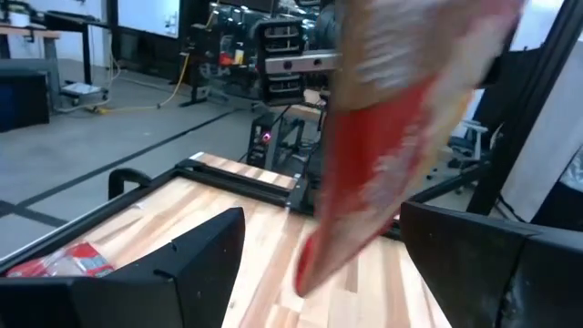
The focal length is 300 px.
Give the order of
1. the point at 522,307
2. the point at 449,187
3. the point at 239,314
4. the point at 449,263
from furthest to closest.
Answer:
1. the point at 449,187
2. the point at 239,314
3. the point at 449,263
4. the point at 522,307

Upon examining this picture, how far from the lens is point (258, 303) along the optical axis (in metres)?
0.50

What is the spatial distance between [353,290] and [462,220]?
0.54 metres

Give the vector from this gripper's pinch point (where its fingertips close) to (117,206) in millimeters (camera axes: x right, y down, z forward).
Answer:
(-386, 64, 511)

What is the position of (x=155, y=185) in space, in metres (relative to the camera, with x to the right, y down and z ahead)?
(-0.345, 0.046, 0.729)

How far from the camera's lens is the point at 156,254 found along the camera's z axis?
0.07 meters

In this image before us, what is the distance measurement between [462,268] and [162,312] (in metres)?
0.07

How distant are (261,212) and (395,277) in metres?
0.34

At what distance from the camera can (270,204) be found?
31.03 inches

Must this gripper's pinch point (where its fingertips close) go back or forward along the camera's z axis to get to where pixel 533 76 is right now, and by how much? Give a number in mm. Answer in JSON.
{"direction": "forward", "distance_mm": 418}

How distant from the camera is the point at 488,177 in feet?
2.15

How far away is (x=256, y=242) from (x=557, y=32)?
0.66 m

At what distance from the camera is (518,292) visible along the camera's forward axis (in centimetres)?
5.4

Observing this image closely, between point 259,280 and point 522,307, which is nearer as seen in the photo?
point 522,307

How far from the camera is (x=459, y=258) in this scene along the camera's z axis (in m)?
0.07

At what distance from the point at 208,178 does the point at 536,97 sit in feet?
2.48

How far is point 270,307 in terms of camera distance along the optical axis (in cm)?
49.7

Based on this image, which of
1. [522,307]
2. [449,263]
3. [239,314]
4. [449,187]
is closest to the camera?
[522,307]

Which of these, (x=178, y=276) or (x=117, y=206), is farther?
(x=117, y=206)

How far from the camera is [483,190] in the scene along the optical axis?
669 millimetres

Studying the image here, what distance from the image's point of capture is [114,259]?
0.51 metres

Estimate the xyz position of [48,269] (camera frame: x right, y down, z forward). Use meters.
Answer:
(-0.387, 0.161, 0.460)

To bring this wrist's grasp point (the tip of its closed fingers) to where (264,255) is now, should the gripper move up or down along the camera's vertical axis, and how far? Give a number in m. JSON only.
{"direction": "down", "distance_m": 0.162}

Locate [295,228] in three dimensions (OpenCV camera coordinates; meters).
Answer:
(0.003, 0.148, 0.714)

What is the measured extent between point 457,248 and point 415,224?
0.02 m

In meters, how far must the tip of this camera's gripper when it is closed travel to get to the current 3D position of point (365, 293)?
0.52

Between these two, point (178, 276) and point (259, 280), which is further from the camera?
point (259, 280)
